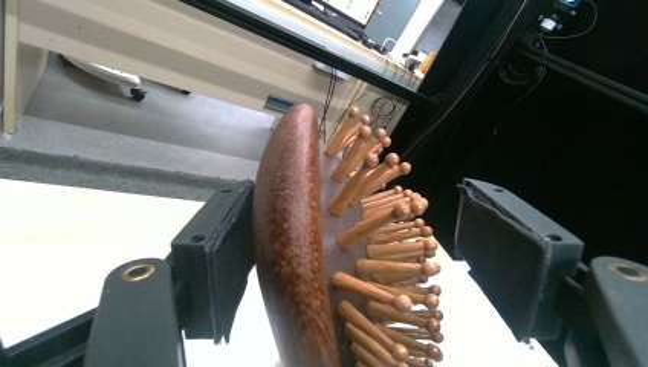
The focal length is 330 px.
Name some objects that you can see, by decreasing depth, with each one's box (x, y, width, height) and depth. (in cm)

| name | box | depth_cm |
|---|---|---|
| white office chair | [58, 55, 89, 46] | 156.2 |
| beige desk | [3, 0, 407, 133] | 112.3 |
| beige desk | [0, 179, 556, 188] | 24.2 |

